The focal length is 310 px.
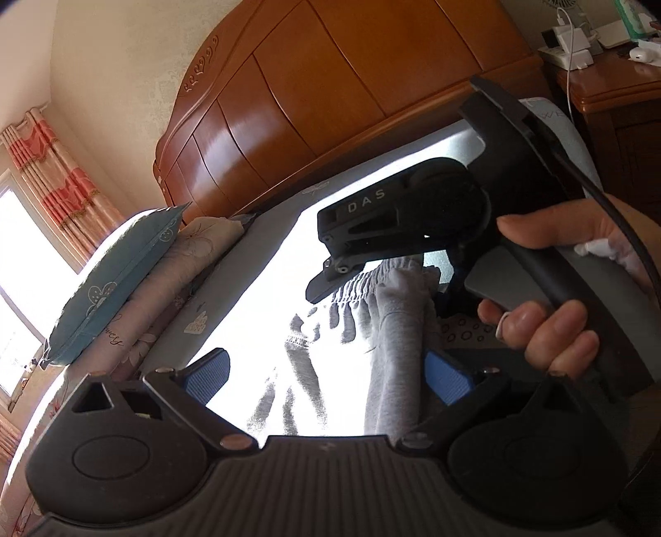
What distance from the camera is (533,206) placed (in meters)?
0.137

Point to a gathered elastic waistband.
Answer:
(372, 283)

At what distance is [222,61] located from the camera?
0.785 metres

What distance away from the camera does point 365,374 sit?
25.7 cm

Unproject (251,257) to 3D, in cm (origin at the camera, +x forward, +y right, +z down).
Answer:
(78.6, -19.4, -5.4)

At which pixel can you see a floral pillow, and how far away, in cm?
(173, 281), 91.5 cm

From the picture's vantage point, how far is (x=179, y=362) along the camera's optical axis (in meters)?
0.593

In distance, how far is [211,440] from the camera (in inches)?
2.38

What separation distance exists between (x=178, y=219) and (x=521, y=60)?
1.056 meters

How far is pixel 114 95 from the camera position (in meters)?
1.215

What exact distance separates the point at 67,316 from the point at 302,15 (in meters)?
1.066

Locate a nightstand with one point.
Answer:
(611, 83)

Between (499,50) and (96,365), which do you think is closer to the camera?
(499,50)

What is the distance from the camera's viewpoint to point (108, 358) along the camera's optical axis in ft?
2.434

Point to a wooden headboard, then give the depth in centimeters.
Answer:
(330, 83), 65.2 centimeters

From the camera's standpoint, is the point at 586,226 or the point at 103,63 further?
the point at 103,63

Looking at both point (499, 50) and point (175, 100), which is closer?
point (499, 50)

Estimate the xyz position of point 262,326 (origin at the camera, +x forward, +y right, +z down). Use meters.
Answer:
(0.464, -0.098, 0.073)

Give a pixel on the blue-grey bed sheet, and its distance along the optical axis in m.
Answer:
[256, 289], 0.595 m

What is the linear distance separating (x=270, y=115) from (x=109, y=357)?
874 mm

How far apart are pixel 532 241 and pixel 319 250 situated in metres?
0.421

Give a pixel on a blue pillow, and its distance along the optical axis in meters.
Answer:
(120, 281), 0.798 meters

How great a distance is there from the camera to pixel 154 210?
957 mm
